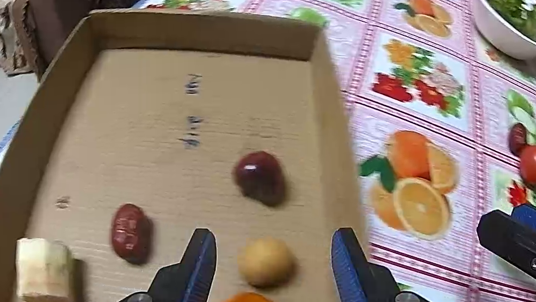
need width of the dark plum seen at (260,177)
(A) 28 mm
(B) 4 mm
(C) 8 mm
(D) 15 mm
(A)
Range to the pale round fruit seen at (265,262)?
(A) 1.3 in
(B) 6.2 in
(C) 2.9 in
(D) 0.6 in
(B)
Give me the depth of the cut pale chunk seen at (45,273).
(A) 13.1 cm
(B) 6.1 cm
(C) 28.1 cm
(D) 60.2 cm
(A)
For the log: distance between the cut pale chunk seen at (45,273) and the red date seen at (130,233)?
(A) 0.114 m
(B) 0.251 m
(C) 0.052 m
(C)
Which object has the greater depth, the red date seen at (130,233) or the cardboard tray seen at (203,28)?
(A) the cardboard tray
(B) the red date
(A)
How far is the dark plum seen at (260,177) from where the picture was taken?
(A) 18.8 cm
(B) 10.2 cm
(A)
